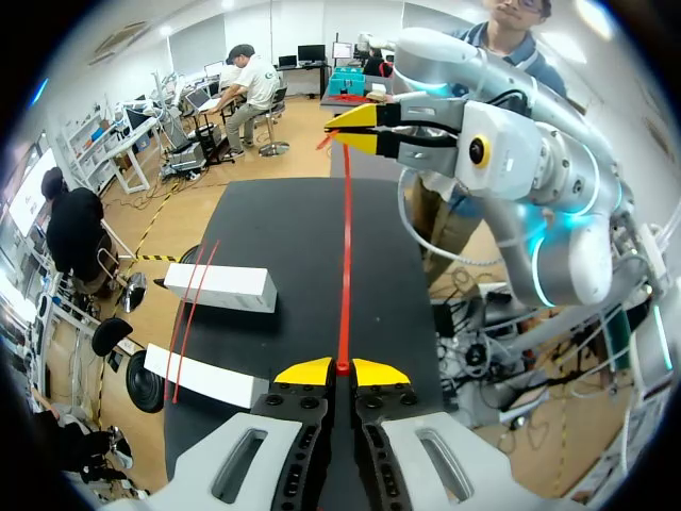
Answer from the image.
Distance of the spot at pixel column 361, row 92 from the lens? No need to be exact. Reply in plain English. Relative to the camera, the spot at pixel column 361, row 92 sits at a depth of 55 inches.
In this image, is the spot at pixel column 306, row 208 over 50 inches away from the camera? Nope.
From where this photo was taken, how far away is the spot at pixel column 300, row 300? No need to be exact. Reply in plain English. The z-distance from the camera to the spot at pixel column 300, row 300 is 21 inches.
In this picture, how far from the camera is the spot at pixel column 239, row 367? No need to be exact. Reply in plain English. Along the camera's viewing axis, the spot at pixel column 239, row 367 is 17 inches out.
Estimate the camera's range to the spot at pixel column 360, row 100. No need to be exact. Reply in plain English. The depth of the spot at pixel column 360, row 100 is 55 inches.
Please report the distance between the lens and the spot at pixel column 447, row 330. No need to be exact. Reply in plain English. The distance from the camera to the spot at pixel column 447, row 330 is 46 inches.
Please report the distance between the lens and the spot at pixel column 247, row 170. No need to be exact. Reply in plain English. In camera coordinates, the spot at pixel column 247, row 170 has a depth of 83 inches.
